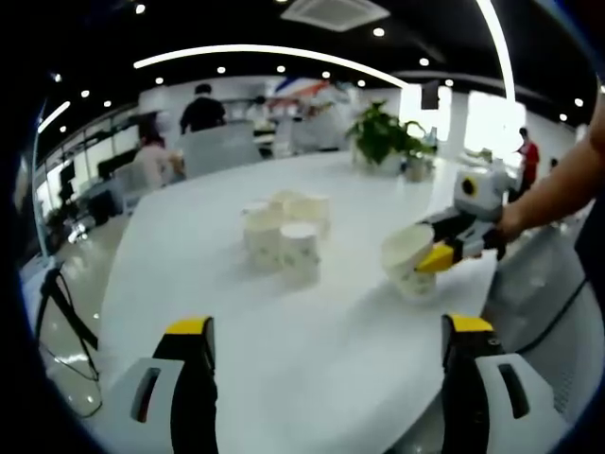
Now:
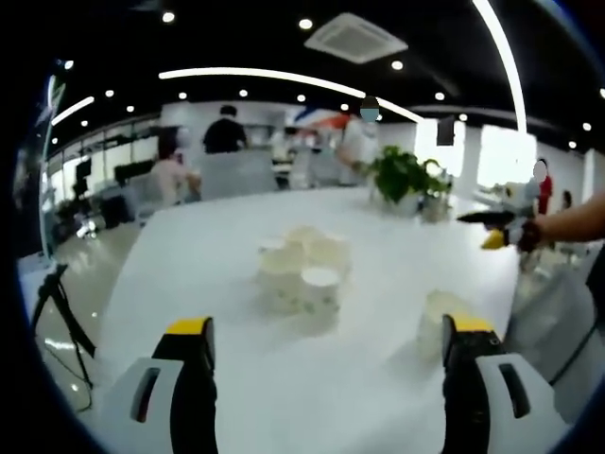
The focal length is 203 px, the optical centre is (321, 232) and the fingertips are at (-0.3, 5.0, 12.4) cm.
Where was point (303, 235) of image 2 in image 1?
[284, 197]
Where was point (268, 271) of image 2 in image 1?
[250, 230]
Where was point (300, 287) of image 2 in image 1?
[280, 242]
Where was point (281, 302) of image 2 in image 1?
[264, 259]
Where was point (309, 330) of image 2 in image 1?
[293, 283]
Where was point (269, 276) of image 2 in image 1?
[251, 235]
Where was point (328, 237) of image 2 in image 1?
[308, 197]
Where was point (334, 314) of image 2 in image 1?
[315, 266]
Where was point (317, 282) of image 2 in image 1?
[295, 235]
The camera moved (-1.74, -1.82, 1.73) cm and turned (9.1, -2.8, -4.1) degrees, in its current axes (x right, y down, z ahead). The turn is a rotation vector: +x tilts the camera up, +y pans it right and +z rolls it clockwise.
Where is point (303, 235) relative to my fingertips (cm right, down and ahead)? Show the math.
Same point in image 1: (284, 197)
Lens distortion: small
Corrected for the turn = (284, 197) rotated by (-9.1, 2.8, 4.1) degrees = (296, 228)
Shift in x = 296 − 303 = -7 px, too small to triangulate
Estimated depth ≈ 37.7 cm
Right of the camera = (x − centre x) × depth / focal length = (303 − 321) × 37.7 / 203 = -3.3 cm
Down from the camera = (y − centre y) × depth / focal length = (235 − 232) × 37.7 / 203 = 0.6 cm
From the fingertips = (right, down, depth) − fingertips = (-3.3, 0.6, 37.7) − (-0.3, 5.0, 12.4) = (-3.0, -4.4, 25.3) cm
Would closing now pinch that exact spot? no
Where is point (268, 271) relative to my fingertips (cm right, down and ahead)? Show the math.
Same point in image 1: (250, 230)
Lens distortion: too large to triangulate
Estimated depth ≈ 26.4 cm
Right of the camera ≈ -7.2 cm
Down from the camera ≈ 5.3 cm
From the fingertips = (right, down, depth) − fingertips = (-7.2, 5.3, 26.4) − (-0.3, 5.0, 12.4) = (-6.9, 0.3, 14.0) cm
Would closing now pinch that exact spot? no
